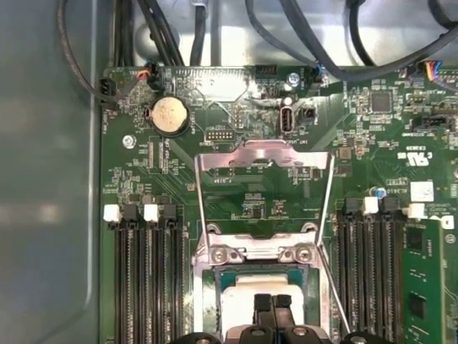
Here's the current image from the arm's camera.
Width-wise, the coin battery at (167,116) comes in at 22 millimetres.
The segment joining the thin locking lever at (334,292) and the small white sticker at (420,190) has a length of 77 millimetres.
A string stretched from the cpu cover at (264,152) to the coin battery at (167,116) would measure 72 millimetres.
